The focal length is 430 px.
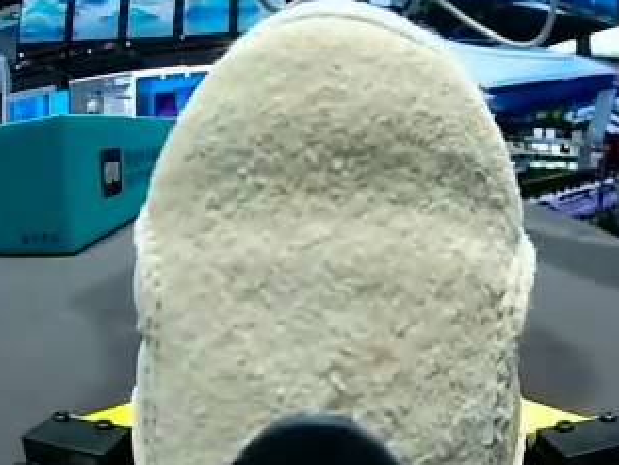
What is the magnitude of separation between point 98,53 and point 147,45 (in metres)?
0.632

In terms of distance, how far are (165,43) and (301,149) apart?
17.175 ft

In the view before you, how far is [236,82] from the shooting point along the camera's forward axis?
2.63 inches

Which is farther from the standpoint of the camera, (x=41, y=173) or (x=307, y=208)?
(x=41, y=173)

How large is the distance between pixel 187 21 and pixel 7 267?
4950 millimetres

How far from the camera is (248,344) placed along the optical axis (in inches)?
2.38

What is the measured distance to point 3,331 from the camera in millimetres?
221

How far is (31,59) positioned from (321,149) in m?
5.910

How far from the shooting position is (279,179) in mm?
65

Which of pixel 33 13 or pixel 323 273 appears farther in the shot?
pixel 33 13

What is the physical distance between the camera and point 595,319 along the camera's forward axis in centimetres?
22.1

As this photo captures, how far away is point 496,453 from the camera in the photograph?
0.190 ft

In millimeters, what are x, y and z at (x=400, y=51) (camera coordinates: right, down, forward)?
(15, -30, 66)

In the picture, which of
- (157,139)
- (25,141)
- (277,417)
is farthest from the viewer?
(157,139)

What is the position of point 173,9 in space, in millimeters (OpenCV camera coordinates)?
(-1658, -2615, 4409)

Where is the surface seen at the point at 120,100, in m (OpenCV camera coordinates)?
(-2.255, -1.548, 4.572)

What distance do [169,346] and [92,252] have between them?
0.388m

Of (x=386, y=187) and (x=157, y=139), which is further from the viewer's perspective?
(x=157, y=139)

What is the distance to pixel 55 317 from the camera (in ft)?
0.811

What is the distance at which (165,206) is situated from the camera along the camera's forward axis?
68 millimetres

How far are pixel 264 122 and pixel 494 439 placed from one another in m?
0.062

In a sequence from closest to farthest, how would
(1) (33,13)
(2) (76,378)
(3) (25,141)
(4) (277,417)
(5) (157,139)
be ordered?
(4) (277,417) < (2) (76,378) < (3) (25,141) < (5) (157,139) < (1) (33,13)

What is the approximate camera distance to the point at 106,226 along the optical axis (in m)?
0.458
